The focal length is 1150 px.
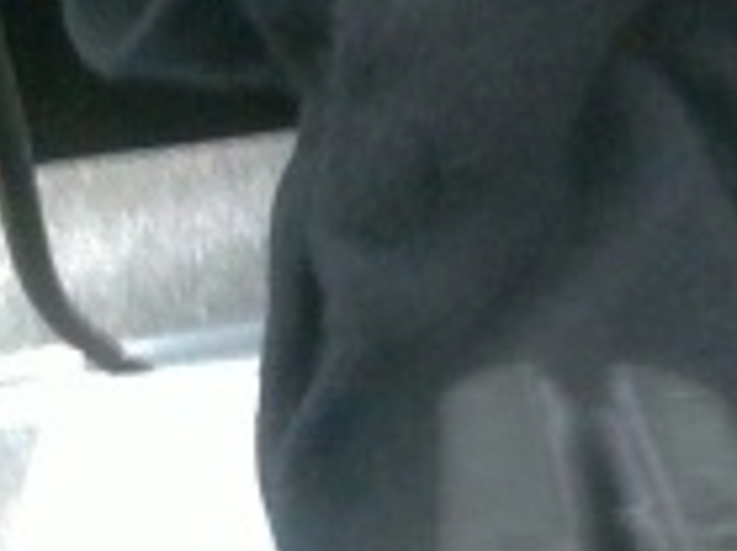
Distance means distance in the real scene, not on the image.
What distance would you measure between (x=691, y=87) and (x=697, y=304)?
0.028m

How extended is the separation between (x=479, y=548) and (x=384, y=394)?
4.3 centimetres

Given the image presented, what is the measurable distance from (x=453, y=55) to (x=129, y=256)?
50.72 inches

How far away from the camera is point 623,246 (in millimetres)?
125

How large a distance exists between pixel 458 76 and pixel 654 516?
54 mm

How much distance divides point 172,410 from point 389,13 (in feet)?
0.476

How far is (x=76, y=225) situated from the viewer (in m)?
1.428

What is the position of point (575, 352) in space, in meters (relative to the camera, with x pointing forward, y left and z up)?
(0.120, -0.022, -0.008)

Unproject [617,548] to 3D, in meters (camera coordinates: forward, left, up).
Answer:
(0.088, -0.020, -0.022)

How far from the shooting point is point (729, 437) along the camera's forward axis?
0.302ft

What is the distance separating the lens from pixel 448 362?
0.399ft

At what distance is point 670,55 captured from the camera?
135mm

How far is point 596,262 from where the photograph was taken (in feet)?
0.409

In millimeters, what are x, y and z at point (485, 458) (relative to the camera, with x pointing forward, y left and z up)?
(90, -9, -15)

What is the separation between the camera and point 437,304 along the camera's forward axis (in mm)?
120

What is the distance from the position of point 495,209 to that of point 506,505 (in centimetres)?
4.6

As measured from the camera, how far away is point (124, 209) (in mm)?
1440

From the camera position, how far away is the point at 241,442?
239mm
